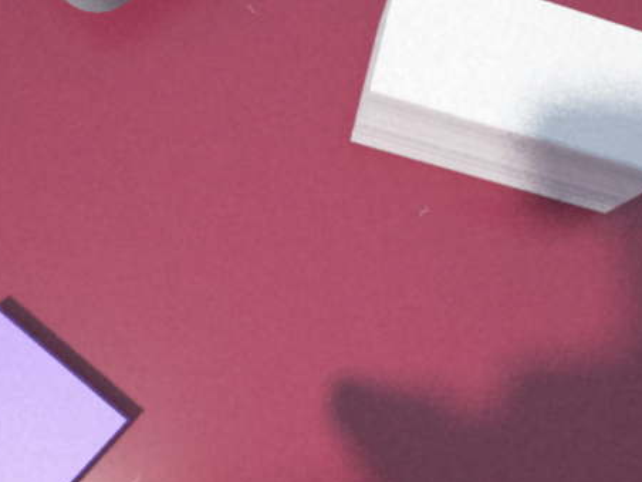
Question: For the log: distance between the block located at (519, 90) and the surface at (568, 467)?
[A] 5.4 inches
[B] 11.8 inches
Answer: [A] 5.4 inches

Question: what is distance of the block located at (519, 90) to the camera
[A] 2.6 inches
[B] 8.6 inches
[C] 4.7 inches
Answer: [B] 8.6 inches

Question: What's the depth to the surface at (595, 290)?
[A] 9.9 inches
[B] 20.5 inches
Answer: [A] 9.9 inches

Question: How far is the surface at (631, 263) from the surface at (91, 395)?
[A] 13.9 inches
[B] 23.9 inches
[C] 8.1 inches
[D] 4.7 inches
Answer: [C] 8.1 inches

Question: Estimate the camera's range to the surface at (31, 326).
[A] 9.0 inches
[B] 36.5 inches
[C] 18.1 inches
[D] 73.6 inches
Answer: [A] 9.0 inches

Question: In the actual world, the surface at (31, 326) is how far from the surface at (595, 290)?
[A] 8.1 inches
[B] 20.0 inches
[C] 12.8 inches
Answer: [A] 8.1 inches

